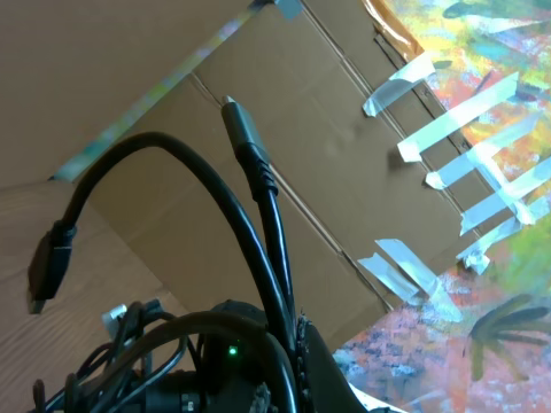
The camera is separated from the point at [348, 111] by 91.2 cm.
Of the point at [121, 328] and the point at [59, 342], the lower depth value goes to the point at [121, 328].
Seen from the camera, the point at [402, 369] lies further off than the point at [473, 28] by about 19.7 cm.
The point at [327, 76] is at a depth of 89.9 cm.
